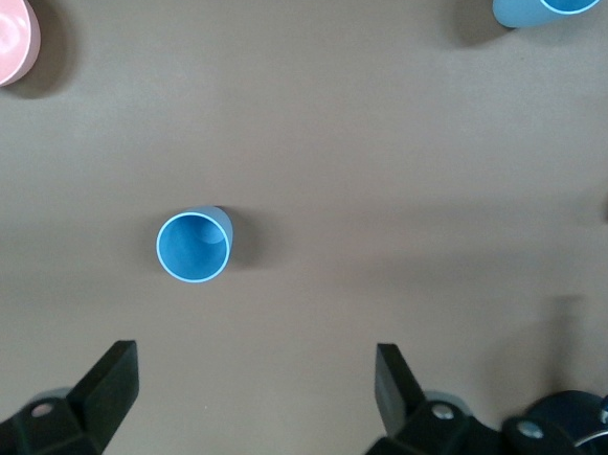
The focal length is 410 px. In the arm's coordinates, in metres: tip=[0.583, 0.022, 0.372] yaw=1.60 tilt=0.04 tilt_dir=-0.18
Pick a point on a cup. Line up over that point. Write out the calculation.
Cup: pixel (195, 240)
Going straight down, the gripper lands at: (278, 208)
Error right in the image ~ -0.106 m
Error up in the image ~ -0.035 m
Image right, in the arm's axes = (cos(yaw), sin(yaw)) = (cos(1.60), sin(1.60)) = (-0.029, 1.000)
Image up, in the arm's axes = (-sin(yaw), cos(yaw)) = (-1.000, -0.029)
Move = error right * image right + error up * image up = -0.106 * (-0.029, 1.000) + (-0.035) * (-1.000, -0.029) = (0.038, -0.105) m
Target = tip + move = (0.583, 0.022) + (0.038, -0.105) = (0.621, -0.083) m
Distance to move = sqrt(0.038**2 + (-0.105)**2) = 0.112 m
Lined up before the move (within 0.02 m)? 0.112 >= 0.02, so no
